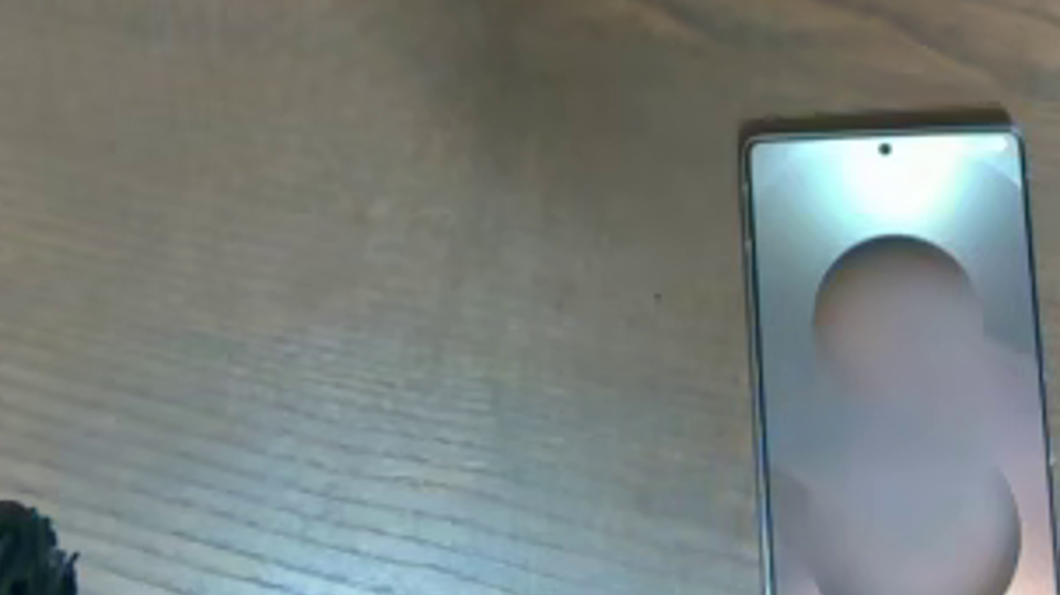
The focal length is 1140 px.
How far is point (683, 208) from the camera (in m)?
0.312
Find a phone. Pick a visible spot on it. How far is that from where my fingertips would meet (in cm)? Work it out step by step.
Where the fingertips would meet: at (561, 574), depth ~ 9.5 cm
Phone: at (886, 204), depth ~ 30.4 cm
Ahead = object depth - fingertip depth = 30.4 - 9.5 = 20.9 cm
Right of the fingertips ~ 8.5 cm
Down from the fingertips ~ -2.5 cm
Straight-line distance = sqrt(ahead**2 + right**2 + down**2) = sqrt(20.9**2 + 8.5**2 + (-2.5)**2) = 22.7 cm
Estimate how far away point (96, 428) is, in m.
0.299
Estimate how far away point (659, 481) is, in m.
0.302
